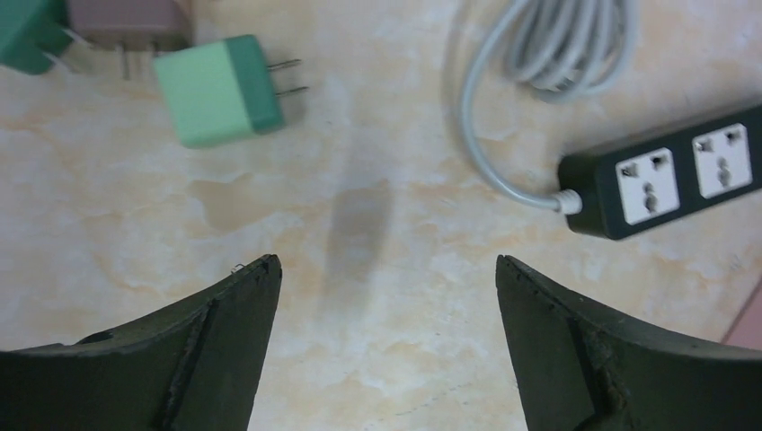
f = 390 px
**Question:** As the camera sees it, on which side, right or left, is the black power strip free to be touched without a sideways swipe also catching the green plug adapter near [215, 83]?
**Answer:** Right.

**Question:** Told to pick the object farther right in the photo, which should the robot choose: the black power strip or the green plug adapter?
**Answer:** The black power strip.

